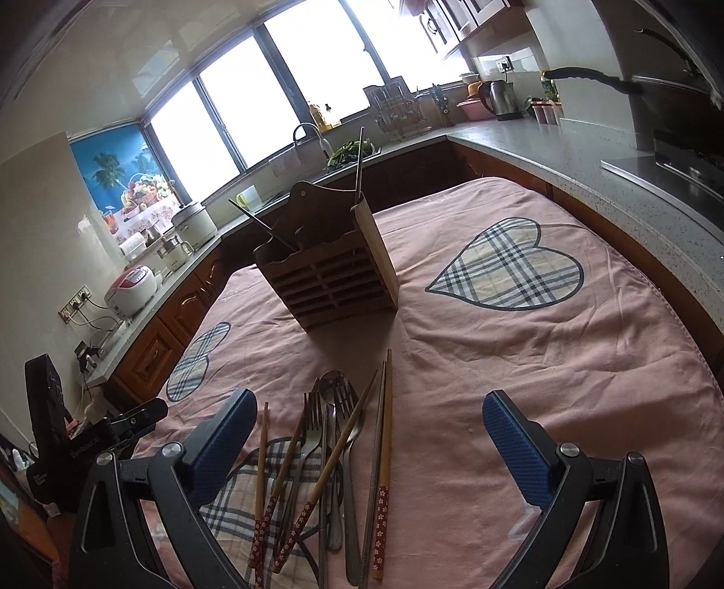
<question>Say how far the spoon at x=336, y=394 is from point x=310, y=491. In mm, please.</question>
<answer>approx. 103 millimetres</answer>
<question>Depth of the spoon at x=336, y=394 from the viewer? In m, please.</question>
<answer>approx. 0.274 metres</answer>
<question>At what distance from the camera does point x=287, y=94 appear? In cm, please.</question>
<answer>approx. 157.1 centimetres</answer>
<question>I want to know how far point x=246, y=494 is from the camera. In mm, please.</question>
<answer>approx. 220 millimetres</answer>
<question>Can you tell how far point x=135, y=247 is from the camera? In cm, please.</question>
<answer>approx. 139.1 centimetres</answer>
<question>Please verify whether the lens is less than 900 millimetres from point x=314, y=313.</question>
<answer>yes</answer>
